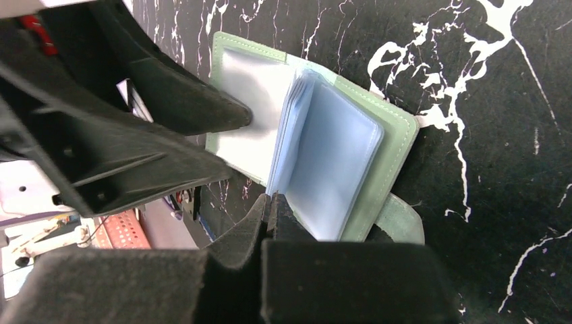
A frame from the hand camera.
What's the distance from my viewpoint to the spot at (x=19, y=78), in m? Roughly 0.12 m.
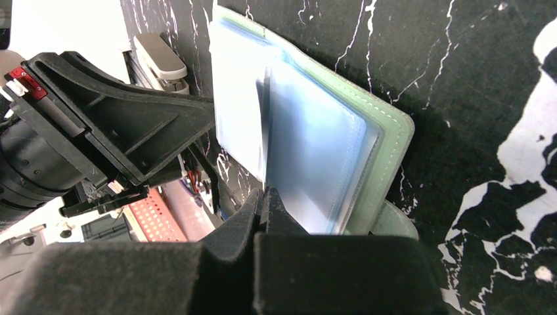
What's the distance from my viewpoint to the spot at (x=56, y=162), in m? Roughly 0.19 m.
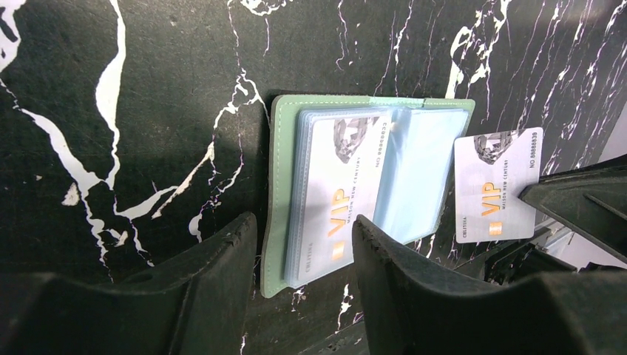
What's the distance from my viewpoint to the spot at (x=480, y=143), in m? Roughly 0.21 m.
